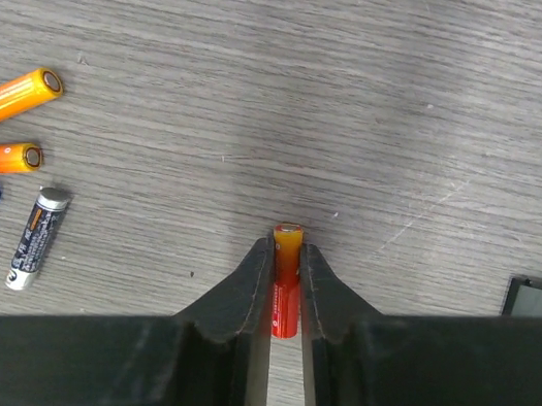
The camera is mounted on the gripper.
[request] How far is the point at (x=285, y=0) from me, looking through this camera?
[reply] 0.129 m.
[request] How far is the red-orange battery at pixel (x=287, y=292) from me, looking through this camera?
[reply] 0.147 m.
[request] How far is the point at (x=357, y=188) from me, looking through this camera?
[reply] 0.142 m.
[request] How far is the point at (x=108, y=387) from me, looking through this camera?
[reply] 0.031 m.
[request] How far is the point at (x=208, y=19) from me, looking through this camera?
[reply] 0.133 m.
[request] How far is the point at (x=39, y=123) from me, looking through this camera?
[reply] 0.149 m.
